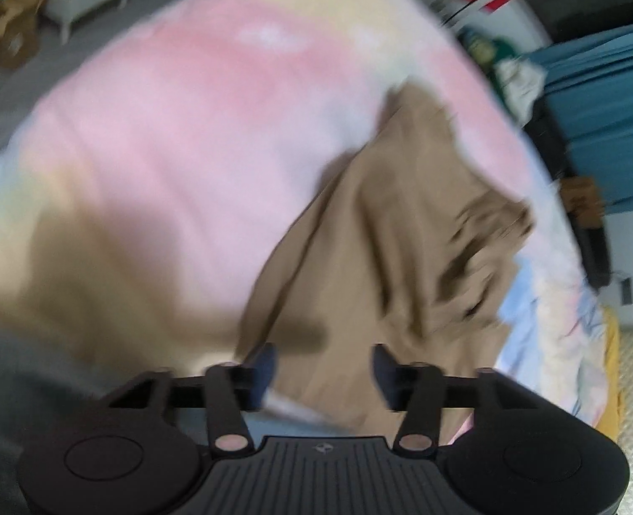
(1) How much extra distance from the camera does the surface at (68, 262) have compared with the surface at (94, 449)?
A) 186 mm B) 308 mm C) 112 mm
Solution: C) 112 mm
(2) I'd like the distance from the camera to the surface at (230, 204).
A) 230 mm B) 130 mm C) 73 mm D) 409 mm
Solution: A) 230 mm
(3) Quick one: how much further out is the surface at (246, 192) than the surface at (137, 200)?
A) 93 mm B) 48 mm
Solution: B) 48 mm
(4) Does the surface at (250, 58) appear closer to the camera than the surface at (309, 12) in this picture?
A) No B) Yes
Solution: B) Yes
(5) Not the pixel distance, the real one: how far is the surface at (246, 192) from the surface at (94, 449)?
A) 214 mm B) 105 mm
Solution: A) 214 mm
